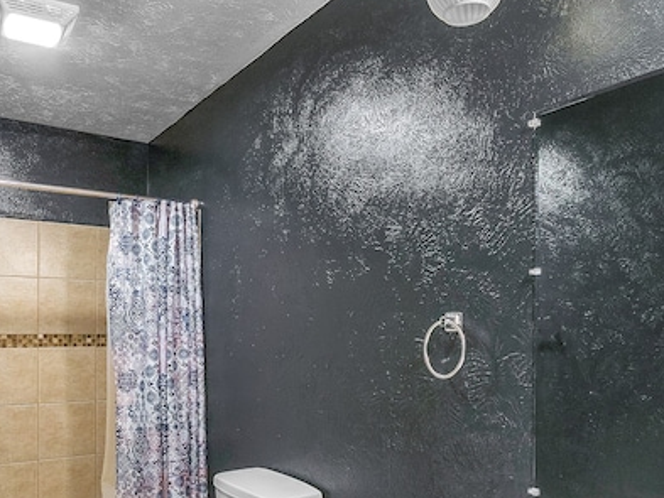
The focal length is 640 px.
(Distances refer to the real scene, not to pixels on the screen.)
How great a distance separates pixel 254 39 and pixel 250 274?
0.92 m

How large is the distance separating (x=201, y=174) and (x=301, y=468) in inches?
60.2

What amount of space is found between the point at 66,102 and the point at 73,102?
3 centimetres

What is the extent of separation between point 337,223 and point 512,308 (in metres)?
0.77

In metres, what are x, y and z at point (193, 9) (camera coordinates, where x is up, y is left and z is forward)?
(0.83, 0.48, 2.24)

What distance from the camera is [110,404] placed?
9.27 feet

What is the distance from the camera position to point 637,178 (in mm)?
1325

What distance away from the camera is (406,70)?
1.88m

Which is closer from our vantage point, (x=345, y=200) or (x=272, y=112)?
(x=345, y=200)

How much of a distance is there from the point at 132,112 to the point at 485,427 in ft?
8.14

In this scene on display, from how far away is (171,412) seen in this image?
9.02 feet

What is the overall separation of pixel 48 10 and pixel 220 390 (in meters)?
1.66

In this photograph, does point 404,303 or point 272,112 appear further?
point 272,112

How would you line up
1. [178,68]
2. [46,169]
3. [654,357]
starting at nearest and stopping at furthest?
[654,357] → [178,68] → [46,169]

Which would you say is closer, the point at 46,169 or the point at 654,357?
the point at 654,357

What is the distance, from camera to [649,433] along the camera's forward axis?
1270mm

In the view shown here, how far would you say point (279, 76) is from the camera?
248 centimetres

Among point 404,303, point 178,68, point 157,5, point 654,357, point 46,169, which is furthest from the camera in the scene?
point 46,169

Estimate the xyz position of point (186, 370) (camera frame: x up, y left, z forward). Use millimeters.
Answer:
(-553, 662, 2822)

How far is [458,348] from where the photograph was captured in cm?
162

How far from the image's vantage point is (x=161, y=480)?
8.82 ft

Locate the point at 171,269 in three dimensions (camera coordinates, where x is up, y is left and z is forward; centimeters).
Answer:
(-9, 74, 286)

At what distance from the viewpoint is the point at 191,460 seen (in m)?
2.76
